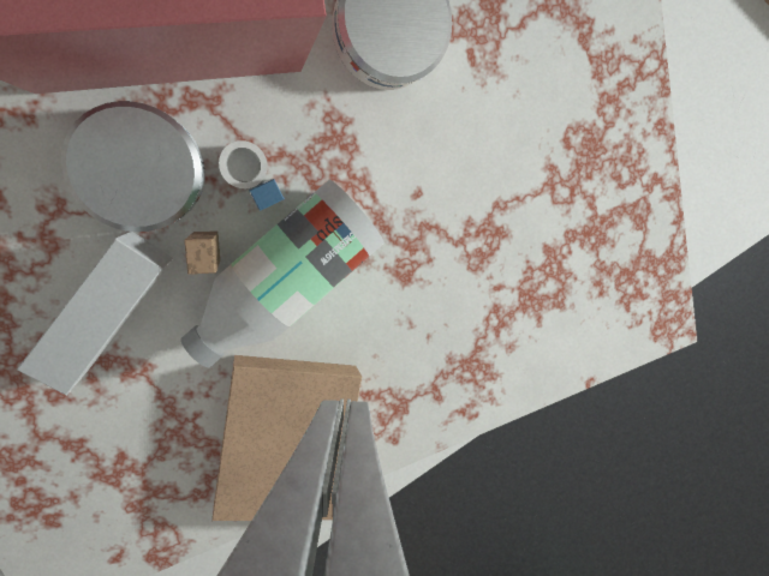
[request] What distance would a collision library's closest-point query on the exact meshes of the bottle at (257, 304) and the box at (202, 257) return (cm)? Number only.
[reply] 0.4
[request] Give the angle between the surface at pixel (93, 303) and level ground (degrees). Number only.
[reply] 0
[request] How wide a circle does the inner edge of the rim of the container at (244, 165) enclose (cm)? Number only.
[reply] 2.4
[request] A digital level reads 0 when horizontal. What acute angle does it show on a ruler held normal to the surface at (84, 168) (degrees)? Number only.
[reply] 90
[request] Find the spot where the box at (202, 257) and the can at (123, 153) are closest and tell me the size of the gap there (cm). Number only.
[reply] 1.3
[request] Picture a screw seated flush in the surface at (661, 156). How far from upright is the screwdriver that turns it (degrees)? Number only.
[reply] 0
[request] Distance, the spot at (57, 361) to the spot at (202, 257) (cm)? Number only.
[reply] 11.8
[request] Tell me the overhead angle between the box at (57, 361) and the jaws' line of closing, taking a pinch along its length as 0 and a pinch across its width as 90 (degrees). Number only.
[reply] 53
